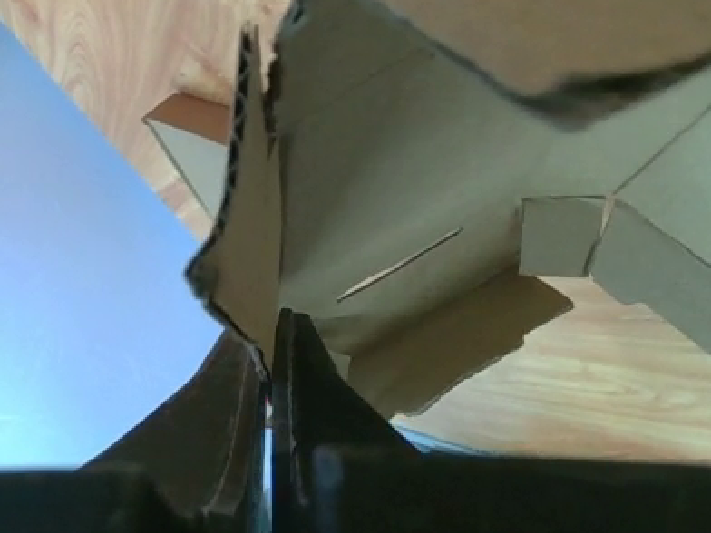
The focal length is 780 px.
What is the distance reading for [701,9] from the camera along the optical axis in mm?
71

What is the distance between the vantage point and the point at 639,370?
295 mm

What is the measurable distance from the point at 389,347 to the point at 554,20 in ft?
0.49

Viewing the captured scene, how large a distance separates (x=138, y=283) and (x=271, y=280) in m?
0.64

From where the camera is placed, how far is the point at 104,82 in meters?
0.54

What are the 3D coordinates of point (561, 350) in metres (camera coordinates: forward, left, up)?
(0.327, -0.082, -0.034)

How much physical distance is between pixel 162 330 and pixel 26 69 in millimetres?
276

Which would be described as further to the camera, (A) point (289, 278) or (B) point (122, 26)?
(B) point (122, 26)

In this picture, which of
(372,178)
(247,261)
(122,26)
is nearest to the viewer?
(247,261)

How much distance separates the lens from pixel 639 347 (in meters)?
0.28

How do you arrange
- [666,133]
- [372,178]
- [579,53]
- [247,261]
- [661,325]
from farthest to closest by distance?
[661,325]
[666,133]
[372,178]
[247,261]
[579,53]

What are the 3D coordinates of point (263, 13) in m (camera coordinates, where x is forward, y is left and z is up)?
(0.299, 0.036, 0.099)

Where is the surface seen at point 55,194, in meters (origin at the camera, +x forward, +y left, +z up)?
(0.696, 0.279, 0.066)

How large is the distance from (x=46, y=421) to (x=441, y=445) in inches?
14.33

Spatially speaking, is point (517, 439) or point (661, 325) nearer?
point (661, 325)

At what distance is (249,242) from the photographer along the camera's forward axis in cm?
10.1

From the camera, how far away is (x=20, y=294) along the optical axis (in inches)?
26.86

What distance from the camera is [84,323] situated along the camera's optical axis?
0.70 meters

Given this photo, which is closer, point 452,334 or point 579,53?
point 579,53

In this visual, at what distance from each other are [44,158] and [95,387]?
0.22 metres

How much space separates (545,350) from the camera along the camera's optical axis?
0.34 meters

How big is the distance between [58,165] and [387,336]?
1.889 ft

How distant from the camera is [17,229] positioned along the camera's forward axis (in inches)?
26.88
